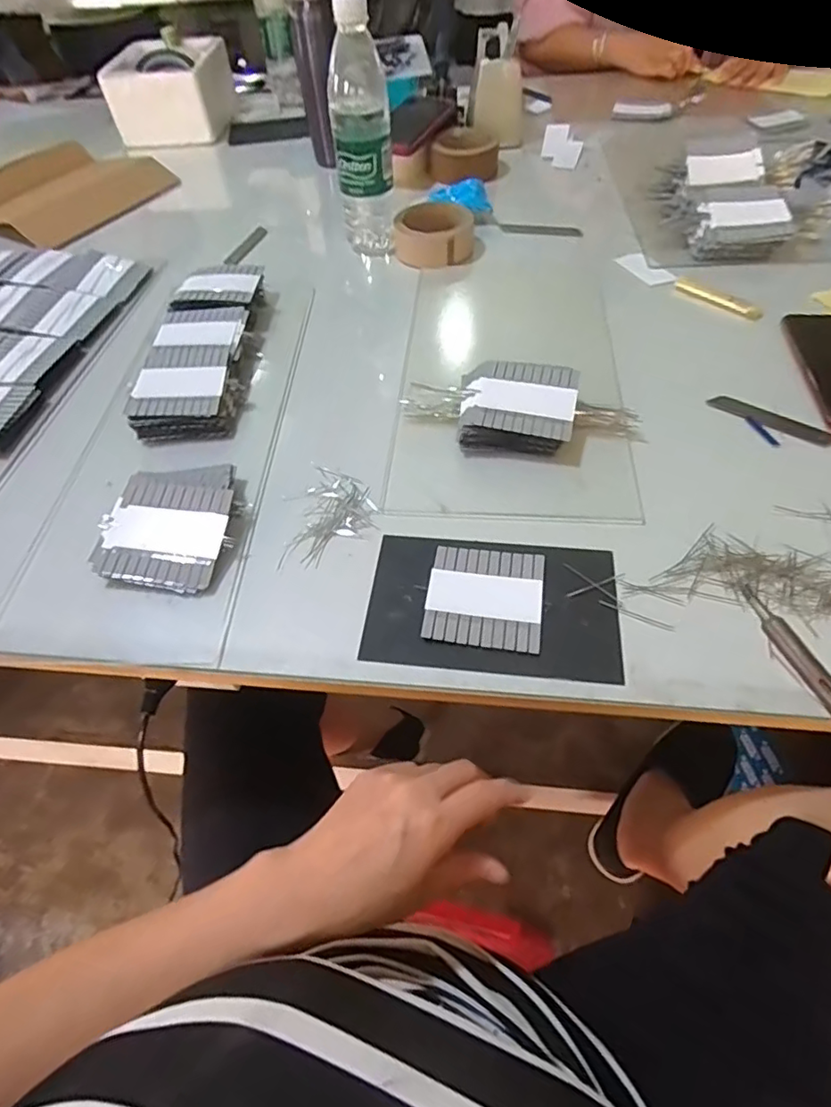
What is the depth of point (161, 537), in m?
0.421
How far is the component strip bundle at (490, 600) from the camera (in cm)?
40.0
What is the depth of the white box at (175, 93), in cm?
91.2
